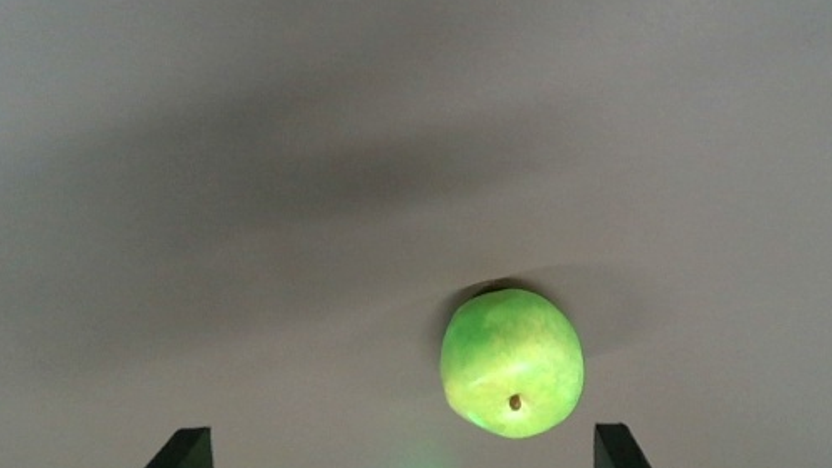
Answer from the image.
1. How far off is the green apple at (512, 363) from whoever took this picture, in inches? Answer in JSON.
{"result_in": 13.7}
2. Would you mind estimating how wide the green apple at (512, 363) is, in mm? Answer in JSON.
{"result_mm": 81}
